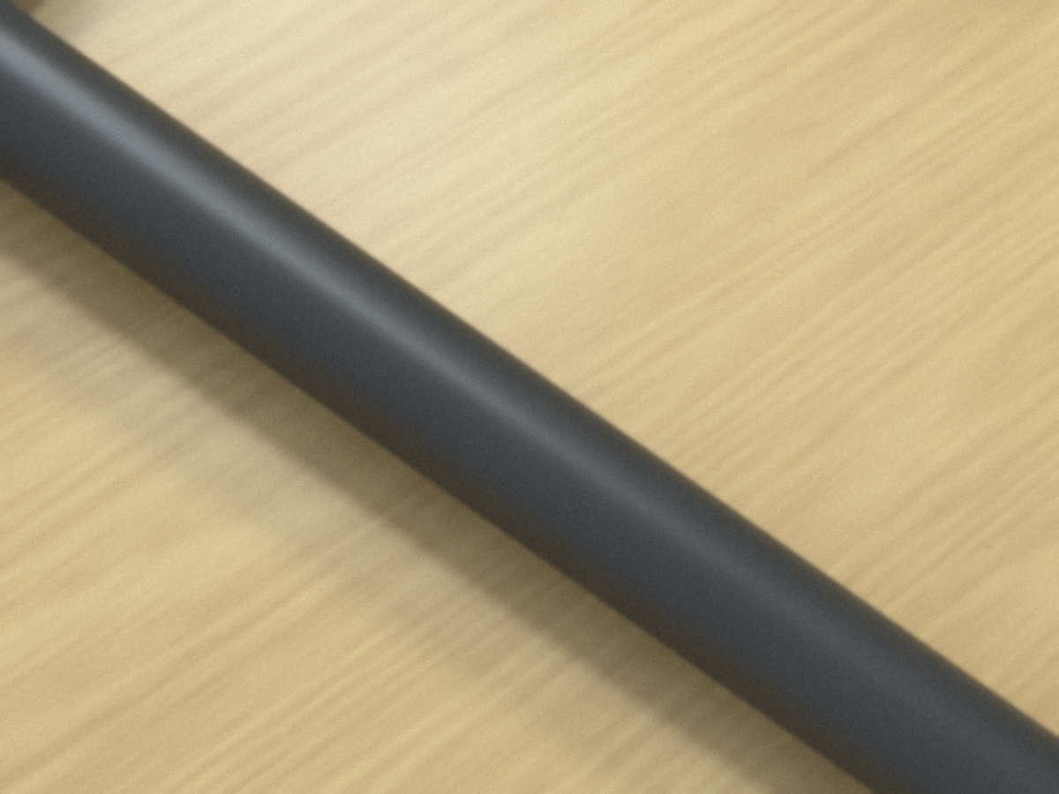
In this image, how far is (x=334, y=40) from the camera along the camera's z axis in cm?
33.9

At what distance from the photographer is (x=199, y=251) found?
299mm

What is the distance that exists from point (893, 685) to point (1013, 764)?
0.02 meters

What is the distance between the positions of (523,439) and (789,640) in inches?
2.04

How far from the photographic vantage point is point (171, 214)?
0.30 meters

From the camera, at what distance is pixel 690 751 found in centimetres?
31.5

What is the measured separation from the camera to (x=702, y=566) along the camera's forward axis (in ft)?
0.98

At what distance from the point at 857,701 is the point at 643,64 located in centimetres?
12.4

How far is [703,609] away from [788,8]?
0.405ft

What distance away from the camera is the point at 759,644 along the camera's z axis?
0.30 metres

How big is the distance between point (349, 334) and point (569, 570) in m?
0.05

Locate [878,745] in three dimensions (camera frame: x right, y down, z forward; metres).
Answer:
(0.055, 0.054, 0.298)

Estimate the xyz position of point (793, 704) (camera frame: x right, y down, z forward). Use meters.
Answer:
(0.042, 0.048, 0.300)

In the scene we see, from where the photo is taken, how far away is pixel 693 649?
0.30 meters

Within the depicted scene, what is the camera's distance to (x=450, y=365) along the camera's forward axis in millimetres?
300

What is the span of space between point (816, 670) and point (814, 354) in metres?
0.07

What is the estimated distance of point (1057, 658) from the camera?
1.086ft

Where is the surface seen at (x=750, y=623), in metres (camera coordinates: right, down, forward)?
(0.035, 0.035, 0.298)
